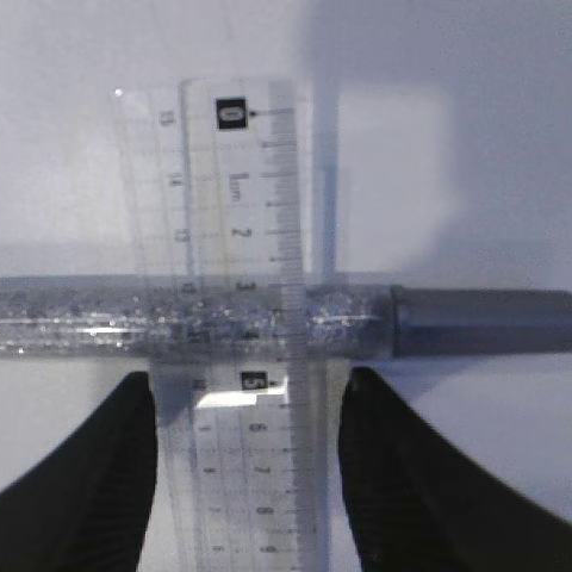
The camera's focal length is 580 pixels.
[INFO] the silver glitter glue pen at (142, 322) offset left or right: left 2 cm
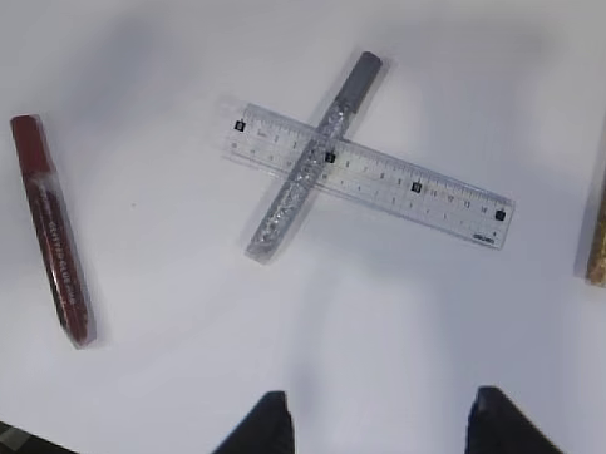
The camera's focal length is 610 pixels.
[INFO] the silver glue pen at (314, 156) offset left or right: left 3 cm
